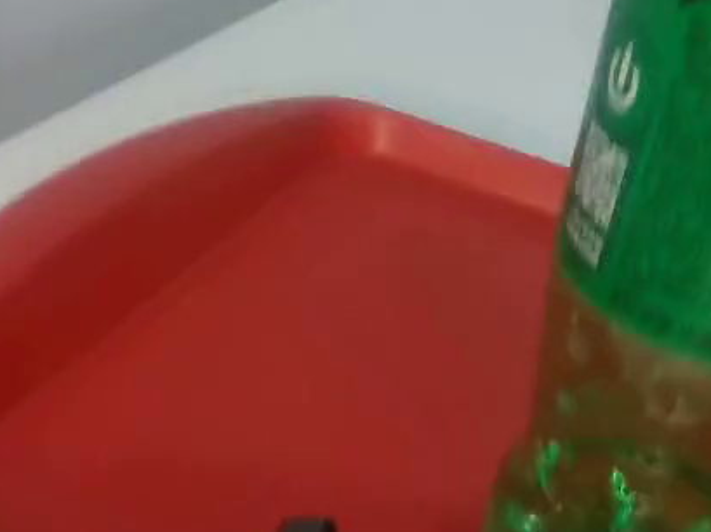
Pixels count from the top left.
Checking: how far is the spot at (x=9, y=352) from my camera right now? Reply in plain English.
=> Looking through the camera, the spot at (x=9, y=352) is about 27.1 centimeters away.
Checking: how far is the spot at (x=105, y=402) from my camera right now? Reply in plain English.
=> Looking through the camera, the spot at (x=105, y=402) is about 27.8 centimeters away.
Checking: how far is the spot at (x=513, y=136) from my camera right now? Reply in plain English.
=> Looking through the camera, the spot at (x=513, y=136) is about 42.0 centimeters away.
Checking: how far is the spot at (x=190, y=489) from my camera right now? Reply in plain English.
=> Looking through the camera, the spot at (x=190, y=489) is about 25.6 centimeters away.
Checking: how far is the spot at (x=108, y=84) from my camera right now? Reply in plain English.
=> Looking through the camera, the spot at (x=108, y=84) is about 46.4 centimeters away.
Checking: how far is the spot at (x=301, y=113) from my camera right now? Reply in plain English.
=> Looking through the camera, the spot at (x=301, y=113) is about 37.2 centimeters away.
